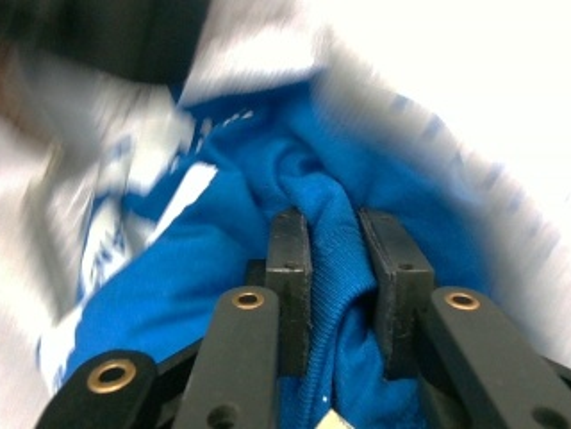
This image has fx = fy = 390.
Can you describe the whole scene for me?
A dark two-jawed gripper with brass-coloured rings at its joints is pinching a piece of bright blue fabric. The fabric is bunched up and has some white markings on the left. The pale surroundings are blurry, and a dark shape shows at the top left.

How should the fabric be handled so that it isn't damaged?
Hold it firmly but gently and lift it slowly, so that it doesn't snag or stretch.

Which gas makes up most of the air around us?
Nitrogen makes up most of the air around us.

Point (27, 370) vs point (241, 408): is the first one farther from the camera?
Yes

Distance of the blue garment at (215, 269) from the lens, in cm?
9 centimeters

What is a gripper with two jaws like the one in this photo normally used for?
It is normally used for grasping and holding objects so they can be picked up and moved.

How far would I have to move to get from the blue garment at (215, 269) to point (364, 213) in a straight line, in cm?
4 centimeters

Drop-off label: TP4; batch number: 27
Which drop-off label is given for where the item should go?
The drop-off label given is TP4.

